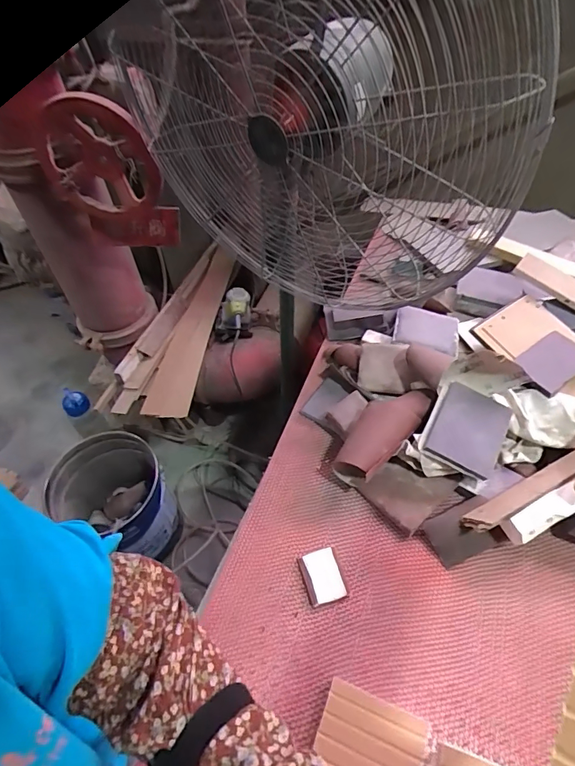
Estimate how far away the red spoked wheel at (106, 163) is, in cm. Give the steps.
Endpoints: (99, 95), (99, 217)
True size: about 24.5 cm
Size in the image = 217 - 95 = 122 px
Focal length: about 430 px
Distance = focal length * true size / size in the image = 430 * 24.5 / 122 = 86.4 cm
